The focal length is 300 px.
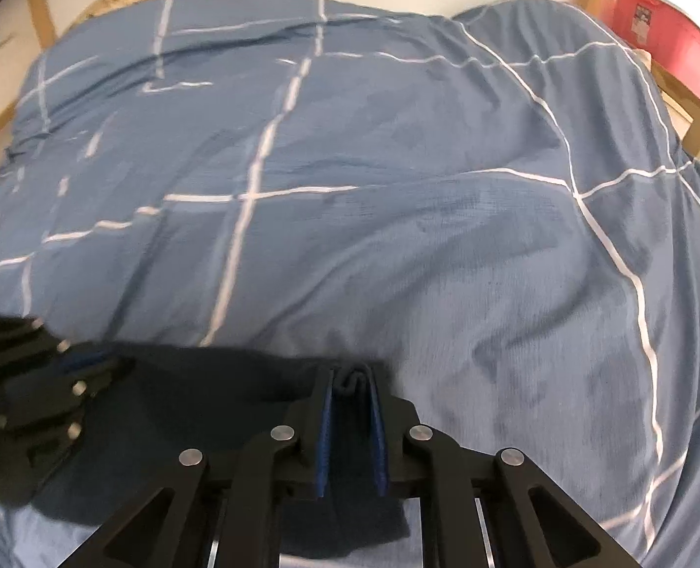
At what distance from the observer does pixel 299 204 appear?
0.242m

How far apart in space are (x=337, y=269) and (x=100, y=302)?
0.701 ft

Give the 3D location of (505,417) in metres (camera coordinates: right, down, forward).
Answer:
(0.094, 0.080, 0.154)

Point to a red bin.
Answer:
[665,36]

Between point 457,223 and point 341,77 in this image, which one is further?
point 341,77

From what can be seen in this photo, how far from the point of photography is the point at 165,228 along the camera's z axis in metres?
0.228

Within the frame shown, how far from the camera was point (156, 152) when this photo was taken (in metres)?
0.262

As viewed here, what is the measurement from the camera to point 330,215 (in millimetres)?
233

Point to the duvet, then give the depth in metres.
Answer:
(395, 198), 0.232 metres

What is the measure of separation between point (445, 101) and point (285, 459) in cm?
36.4

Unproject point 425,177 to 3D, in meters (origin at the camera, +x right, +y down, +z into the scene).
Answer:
(0.063, -0.090, 0.240)

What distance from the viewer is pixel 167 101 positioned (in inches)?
12.55

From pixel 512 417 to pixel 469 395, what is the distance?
3.3cm

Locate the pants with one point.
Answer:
(227,396)

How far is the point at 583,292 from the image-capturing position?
178mm

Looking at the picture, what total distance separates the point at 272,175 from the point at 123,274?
0.525 feet

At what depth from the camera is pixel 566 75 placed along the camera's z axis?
31.1 centimetres

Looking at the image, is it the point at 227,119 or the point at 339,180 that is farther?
the point at 227,119

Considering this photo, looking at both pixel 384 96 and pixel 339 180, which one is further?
pixel 384 96

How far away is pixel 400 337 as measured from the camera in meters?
0.179
